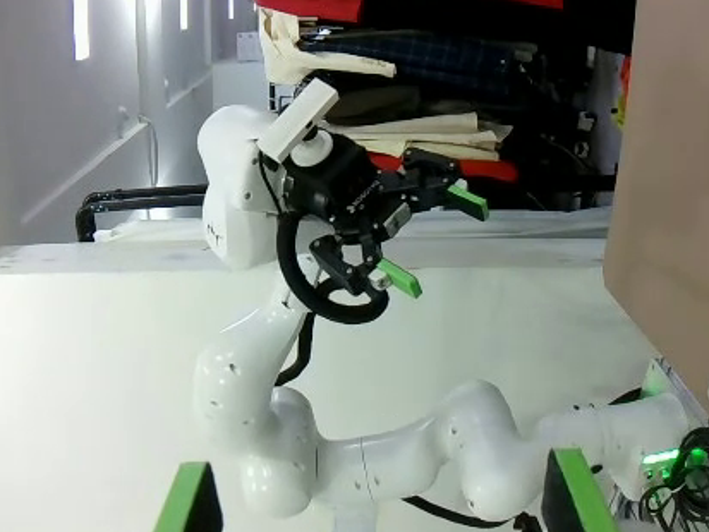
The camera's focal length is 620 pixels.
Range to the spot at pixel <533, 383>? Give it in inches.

81.1 in

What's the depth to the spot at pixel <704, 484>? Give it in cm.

80.3 cm

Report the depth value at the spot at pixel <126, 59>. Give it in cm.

359.5 cm

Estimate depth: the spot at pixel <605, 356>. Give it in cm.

203.4 cm

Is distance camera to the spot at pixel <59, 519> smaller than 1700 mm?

no

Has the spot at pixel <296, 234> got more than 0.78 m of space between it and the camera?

no

